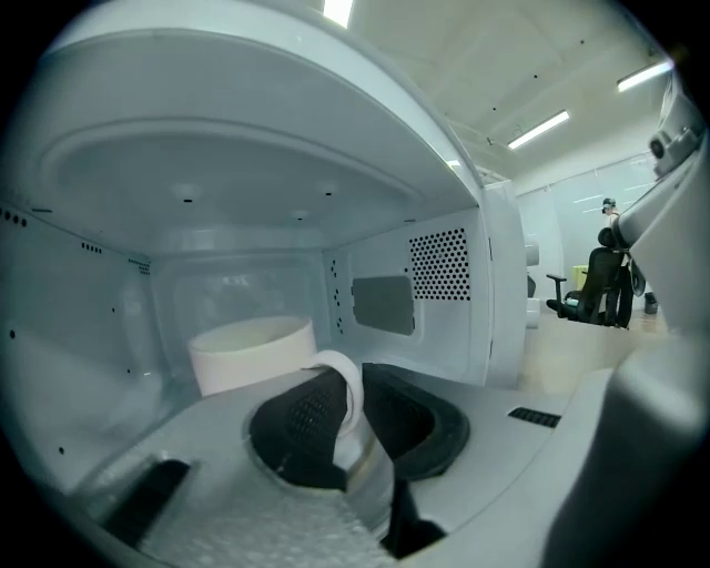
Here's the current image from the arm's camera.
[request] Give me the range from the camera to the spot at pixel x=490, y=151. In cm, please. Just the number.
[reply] 240.9
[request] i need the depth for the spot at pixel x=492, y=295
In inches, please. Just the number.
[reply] 5.5
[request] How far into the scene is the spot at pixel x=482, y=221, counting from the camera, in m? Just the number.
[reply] 0.132
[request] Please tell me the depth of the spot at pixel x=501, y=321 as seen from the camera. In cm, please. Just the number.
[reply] 13.8
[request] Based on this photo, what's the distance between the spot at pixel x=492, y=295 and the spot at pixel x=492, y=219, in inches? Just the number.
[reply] 3.0
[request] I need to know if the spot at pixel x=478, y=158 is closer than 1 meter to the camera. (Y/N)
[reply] N
